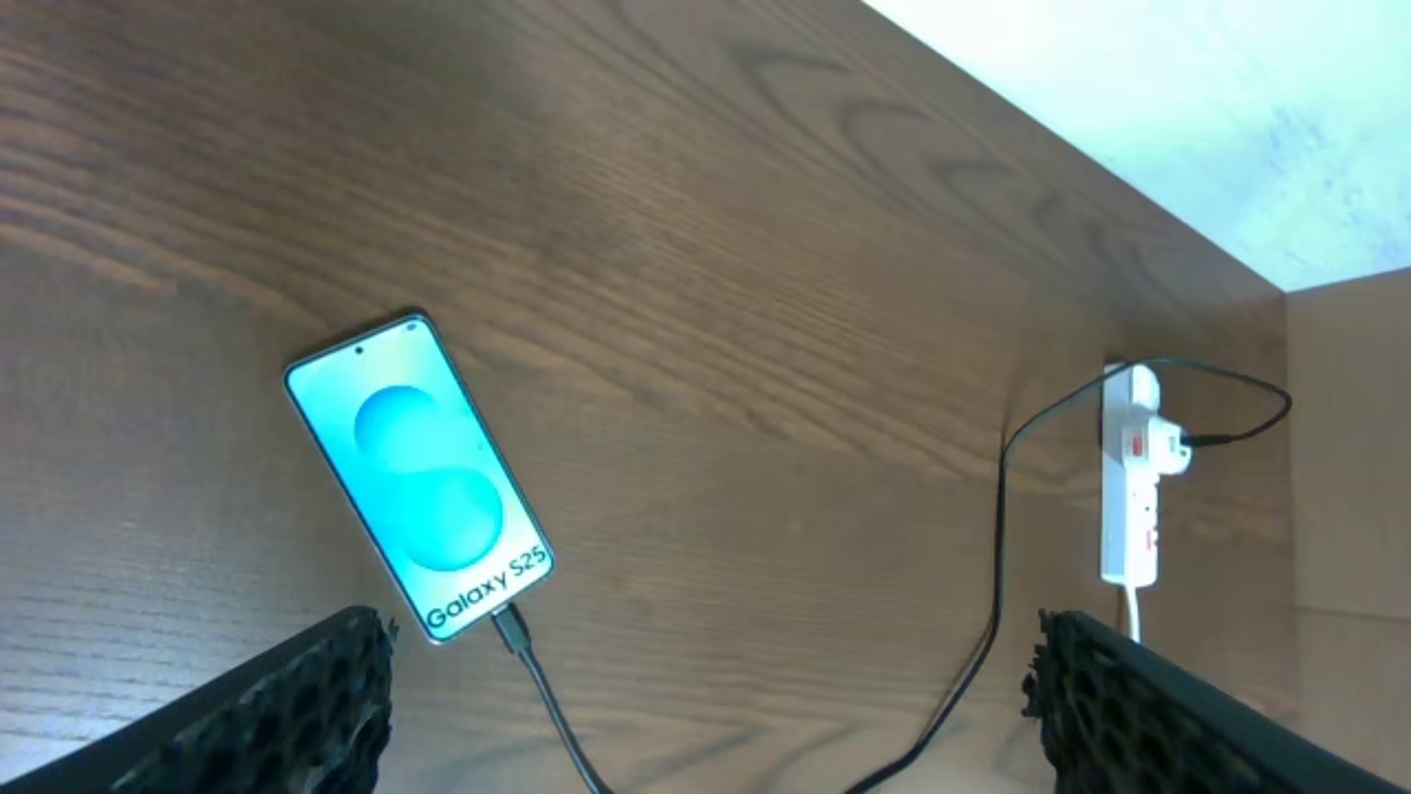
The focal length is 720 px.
### Reading the picture like a line of English text, which of the phone or the white adapter would you reach first?
the phone

### If a second camera were placed far out along the first camera's view direction, facing back at it, which object would it see as more distant, the white adapter or the phone?
the phone

### First claim: the phone is not nearer the camera than the white adapter. Second claim: the white adapter is not nearer the camera than the phone. Which is mistaken, the first claim or the second claim?
the first claim

### If the phone and the white adapter swapped places, which one would move leftward in the picture, the white adapter or the phone?
the white adapter

